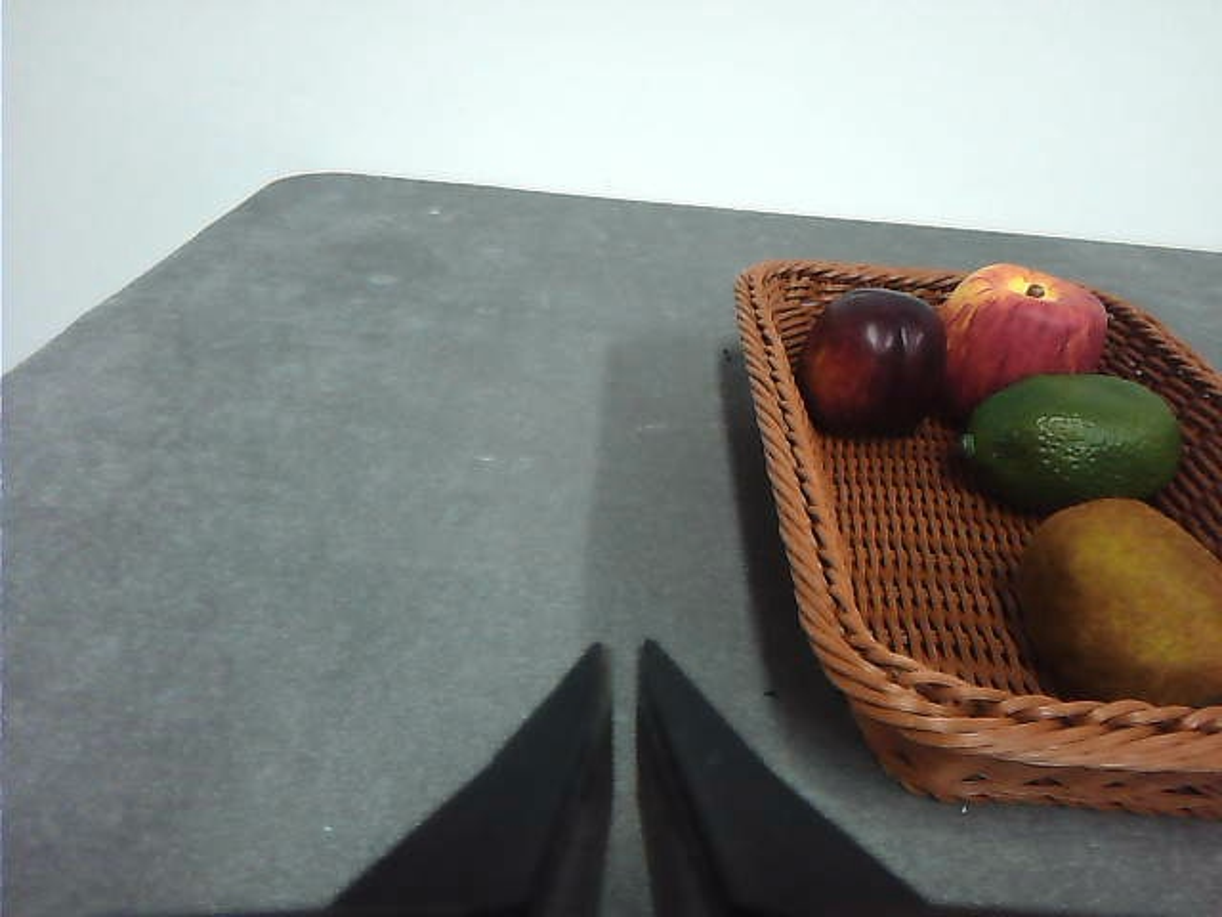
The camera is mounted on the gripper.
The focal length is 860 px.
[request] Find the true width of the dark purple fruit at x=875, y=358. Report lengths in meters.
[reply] 0.062 meters.
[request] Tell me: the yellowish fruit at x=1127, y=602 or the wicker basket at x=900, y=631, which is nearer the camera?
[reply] The yellowish fruit.
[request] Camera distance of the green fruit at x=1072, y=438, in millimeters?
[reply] 325 millimeters.
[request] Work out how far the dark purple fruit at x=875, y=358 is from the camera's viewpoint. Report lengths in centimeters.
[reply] 36.3 centimeters.
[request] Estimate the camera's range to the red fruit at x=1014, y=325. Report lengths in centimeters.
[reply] 36.5 centimeters.
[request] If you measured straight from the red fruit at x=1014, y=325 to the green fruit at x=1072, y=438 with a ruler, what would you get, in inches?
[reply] 2.5 inches.
